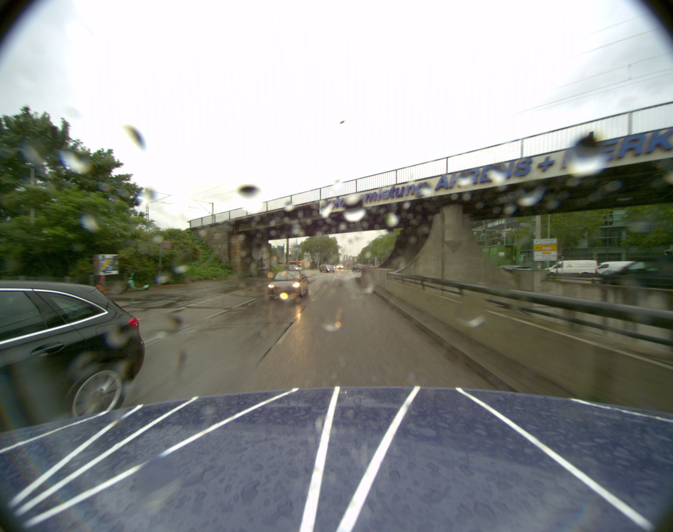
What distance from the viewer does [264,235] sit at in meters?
29.3

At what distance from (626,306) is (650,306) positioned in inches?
25.8

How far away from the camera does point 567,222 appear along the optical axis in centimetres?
3881

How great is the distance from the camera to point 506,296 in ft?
43.9

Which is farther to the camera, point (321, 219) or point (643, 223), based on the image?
point (643, 223)

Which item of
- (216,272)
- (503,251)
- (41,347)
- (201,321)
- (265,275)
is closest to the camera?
(41,347)

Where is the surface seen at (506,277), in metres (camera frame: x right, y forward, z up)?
(9.51, 13.32, -0.48)

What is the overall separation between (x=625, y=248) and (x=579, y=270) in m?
14.4

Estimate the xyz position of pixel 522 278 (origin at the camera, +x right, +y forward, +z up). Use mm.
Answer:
(10287, 13188, -531)

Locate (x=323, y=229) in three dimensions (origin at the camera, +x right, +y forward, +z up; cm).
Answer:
(-149, 2442, 400)

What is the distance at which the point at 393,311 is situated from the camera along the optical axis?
802 centimetres

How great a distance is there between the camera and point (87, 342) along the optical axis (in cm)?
231

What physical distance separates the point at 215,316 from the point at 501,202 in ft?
51.6

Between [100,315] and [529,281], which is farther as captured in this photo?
[529,281]

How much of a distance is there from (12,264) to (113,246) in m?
4.83

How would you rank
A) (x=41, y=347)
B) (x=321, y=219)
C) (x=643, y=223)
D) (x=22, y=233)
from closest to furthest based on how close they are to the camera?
(x=41, y=347), (x=22, y=233), (x=321, y=219), (x=643, y=223)

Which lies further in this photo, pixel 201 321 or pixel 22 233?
pixel 22 233

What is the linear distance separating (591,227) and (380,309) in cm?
5085

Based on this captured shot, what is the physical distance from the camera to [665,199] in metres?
12.7

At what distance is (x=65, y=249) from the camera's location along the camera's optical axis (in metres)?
12.7

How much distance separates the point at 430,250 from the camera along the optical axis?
43.9 feet

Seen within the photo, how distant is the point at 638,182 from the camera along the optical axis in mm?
11838

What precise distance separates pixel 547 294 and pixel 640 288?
288 cm
